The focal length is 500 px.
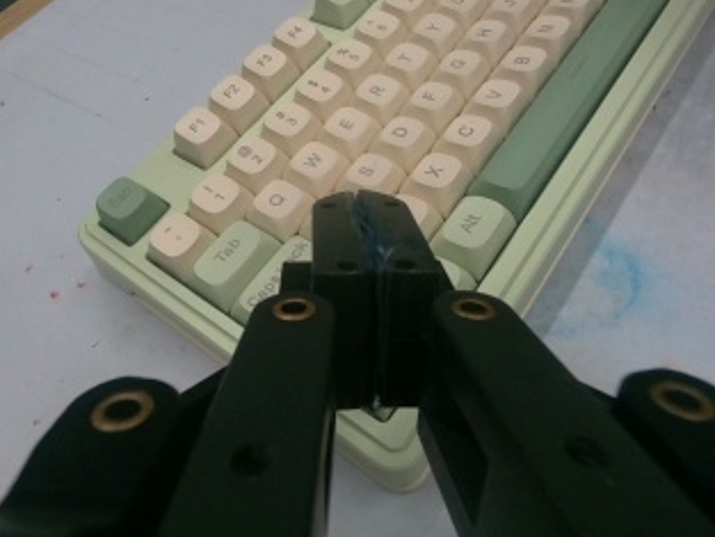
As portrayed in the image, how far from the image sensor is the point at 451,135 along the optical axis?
0.160 metres

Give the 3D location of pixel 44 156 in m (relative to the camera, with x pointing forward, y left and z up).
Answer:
(0.248, 0.163, 0.058)

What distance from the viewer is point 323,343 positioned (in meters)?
0.071

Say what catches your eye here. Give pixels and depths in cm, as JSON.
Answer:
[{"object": "green Esc key", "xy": [129, 206], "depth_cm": 16.0}]

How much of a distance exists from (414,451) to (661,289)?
91 millimetres

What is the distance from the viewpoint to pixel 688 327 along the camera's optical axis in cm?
14.5

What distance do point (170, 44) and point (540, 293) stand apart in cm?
25.0

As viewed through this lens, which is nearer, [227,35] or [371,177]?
[371,177]

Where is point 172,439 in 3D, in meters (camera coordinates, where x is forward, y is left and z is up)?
(0.059, 0.022, -0.021)

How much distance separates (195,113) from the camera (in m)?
0.177

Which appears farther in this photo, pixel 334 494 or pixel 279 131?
pixel 279 131

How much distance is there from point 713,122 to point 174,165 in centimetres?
19.4

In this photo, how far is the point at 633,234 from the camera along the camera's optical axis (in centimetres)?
16.4

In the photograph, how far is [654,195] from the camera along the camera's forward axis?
0.170 meters

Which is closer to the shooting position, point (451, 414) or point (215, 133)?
point (451, 414)

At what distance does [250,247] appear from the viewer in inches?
5.86

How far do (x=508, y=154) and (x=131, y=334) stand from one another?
144 mm

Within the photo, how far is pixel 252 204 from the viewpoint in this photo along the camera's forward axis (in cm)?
15.8
